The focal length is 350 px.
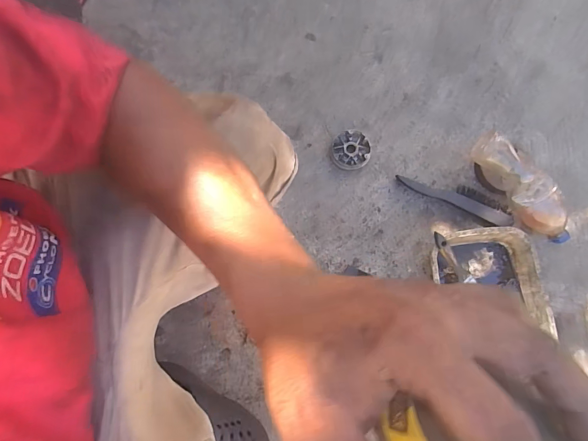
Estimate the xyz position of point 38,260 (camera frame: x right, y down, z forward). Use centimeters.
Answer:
(-17.2, 2.7, 23.3)

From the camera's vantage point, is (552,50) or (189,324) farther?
(552,50)

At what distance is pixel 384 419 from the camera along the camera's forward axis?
142mm

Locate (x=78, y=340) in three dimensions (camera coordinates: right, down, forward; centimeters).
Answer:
(-16.4, 9.1, 26.3)

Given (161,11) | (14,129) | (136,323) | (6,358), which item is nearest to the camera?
(14,129)

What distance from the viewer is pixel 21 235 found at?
0.21 meters

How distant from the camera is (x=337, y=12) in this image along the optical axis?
2.653 feet

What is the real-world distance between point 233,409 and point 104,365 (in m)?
0.39

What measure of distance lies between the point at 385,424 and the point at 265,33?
0.84 meters

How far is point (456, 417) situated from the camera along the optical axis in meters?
0.11

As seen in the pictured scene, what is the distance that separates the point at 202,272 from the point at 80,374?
15.7 cm

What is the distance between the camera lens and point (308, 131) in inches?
30.13

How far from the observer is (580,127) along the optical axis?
2.480ft

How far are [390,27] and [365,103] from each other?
20.6 centimetres

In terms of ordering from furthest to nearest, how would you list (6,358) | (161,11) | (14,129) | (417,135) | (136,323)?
(161,11) → (417,135) → (136,323) → (6,358) → (14,129)

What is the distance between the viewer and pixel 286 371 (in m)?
0.14

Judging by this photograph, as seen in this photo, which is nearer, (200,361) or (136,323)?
(136,323)

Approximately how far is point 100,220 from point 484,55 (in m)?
0.85

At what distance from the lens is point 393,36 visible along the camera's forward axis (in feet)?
2.66

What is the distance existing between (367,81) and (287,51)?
19.4cm

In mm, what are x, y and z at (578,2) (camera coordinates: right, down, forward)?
(675, -516, 821)

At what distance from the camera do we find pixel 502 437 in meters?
0.11
